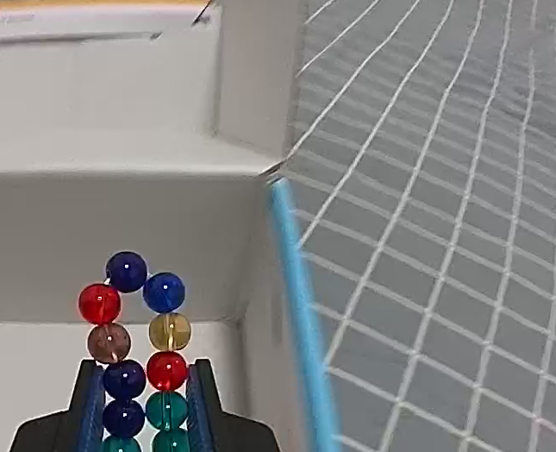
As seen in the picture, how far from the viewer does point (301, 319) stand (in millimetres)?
188

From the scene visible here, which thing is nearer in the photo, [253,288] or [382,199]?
[253,288]

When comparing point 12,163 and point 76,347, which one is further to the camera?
point 76,347

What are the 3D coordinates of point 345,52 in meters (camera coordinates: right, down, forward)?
(0.086, -0.203, 0.606)

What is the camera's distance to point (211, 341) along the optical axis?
0.302m

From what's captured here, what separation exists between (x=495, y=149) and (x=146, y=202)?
0.415 metres

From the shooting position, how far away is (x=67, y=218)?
22.8 cm

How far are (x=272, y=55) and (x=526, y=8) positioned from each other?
77.6cm

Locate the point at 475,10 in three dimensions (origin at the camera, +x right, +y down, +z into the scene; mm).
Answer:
(337, -343, 776)

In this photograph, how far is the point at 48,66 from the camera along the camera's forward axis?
399 mm

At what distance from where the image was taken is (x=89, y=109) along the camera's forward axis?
415 mm

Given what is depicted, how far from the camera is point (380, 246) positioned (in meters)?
0.387

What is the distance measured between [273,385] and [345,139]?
301 mm

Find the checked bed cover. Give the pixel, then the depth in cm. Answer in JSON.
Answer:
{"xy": [525, 170], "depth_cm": 50.6}

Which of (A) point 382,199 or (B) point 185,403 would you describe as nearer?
(B) point 185,403

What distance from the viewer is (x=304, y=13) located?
0.219m

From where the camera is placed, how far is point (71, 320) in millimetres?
289

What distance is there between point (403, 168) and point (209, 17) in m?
0.210
